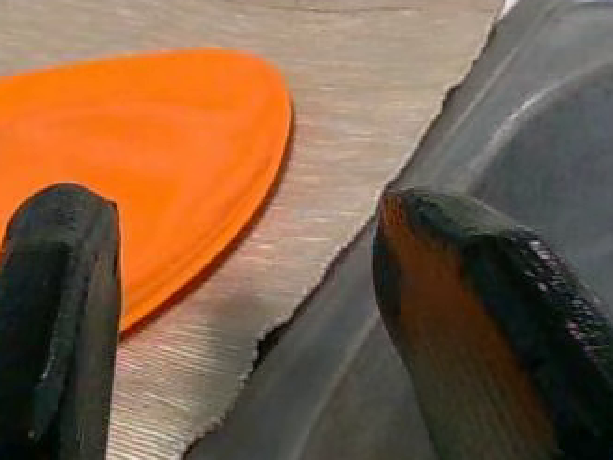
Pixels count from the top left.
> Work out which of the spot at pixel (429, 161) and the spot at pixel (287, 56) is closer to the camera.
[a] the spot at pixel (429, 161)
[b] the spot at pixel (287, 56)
a
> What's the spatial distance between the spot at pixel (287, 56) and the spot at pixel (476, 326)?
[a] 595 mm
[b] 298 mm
b
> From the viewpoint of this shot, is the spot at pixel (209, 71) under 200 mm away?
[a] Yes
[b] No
b
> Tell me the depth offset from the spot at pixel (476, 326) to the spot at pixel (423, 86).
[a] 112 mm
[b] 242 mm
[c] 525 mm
b
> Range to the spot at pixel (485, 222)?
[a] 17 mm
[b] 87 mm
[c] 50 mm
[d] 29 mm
b
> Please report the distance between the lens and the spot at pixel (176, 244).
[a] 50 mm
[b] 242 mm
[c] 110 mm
b
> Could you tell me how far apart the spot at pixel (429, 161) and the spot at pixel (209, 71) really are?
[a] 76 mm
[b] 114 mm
b
